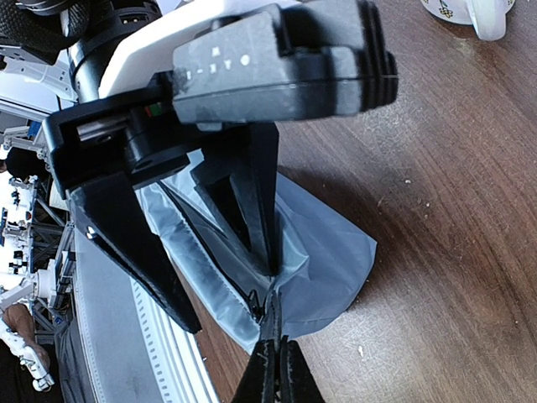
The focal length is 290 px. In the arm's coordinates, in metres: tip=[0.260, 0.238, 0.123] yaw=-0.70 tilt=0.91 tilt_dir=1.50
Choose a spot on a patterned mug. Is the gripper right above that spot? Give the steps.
Patterned mug: pixel (485, 14)
Where the gripper would land: (376, 313)
Error right in the image ≈ 0.112 m
Error up in the image ≈ 0.149 m
Image right, in the arm's axes = (cos(yaw), sin(yaw)) = (cos(-0.70), sin(-0.70)) = (0.765, -0.644)
Image up, in the arm's axes = (-sin(yaw), cos(yaw)) = (0.644, 0.765)
Move = error right · image right + error up · image up = 0.112 · (0.765, -0.644) + 0.149 · (0.644, 0.765) = (0.182, 0.042) m
Target = tip + move = (0.260, 0.238) + (0.182, 0.042) = (0.442, 0.280) m
Distance to move = √(0.182² + 0.042²) = 0.187 m
Lined up (within 0.02 m)? 0.187 ≥ 0.02, so no
